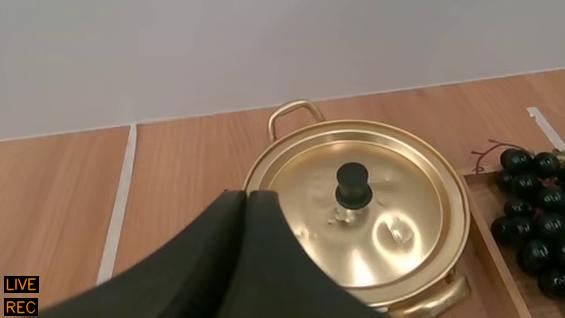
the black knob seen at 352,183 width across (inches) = 0.9
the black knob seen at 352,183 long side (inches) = 1.4
